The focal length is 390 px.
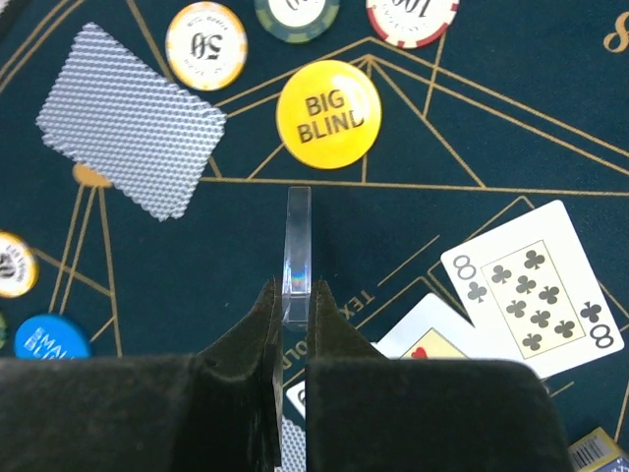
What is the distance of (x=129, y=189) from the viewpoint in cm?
21.1

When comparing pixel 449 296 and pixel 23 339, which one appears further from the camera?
pixel 23 339

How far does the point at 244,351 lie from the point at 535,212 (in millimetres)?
166

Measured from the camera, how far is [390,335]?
0.21 m

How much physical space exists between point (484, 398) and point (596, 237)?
198 mm

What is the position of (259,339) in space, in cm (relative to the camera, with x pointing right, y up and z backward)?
(-1.3, -2.3, -8.9)

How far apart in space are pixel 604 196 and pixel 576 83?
5.5 cm

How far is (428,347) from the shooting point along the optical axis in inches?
8.27

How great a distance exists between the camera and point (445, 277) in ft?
0.66

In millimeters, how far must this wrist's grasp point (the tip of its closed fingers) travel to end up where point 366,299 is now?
69

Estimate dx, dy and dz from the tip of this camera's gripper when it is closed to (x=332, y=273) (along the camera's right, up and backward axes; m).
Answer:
(0.014, 0.001, -0.059)

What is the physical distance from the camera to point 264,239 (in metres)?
0.21

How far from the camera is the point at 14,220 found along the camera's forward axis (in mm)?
225

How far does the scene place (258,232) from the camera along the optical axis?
208 mm

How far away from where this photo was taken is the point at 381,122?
187 mm

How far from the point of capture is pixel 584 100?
17.3cm

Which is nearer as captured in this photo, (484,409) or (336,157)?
(484,409)

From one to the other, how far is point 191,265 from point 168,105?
87 millimetres

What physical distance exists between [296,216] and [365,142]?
0.06 metres

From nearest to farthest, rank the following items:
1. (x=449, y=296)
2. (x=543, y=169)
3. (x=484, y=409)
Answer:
(x=484, y=409)
(x=543, y=169)
(x=449, y=296)

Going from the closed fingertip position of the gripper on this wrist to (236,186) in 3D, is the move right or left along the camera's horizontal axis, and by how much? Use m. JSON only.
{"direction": "left", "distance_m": 0.037}

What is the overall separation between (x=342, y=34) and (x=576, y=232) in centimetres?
14.8

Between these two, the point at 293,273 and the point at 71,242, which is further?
the point at 71,242

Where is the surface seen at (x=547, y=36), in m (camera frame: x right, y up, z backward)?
(0.102, 0.090, -0.169)

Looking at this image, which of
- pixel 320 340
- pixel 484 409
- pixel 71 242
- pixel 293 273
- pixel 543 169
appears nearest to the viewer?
pixel 484 409

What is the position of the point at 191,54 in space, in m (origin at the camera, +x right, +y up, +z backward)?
(-0.063, 0.091, -0.189)

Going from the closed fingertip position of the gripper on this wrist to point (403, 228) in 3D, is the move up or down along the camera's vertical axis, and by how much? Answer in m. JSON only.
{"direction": "up", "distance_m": 0.025}
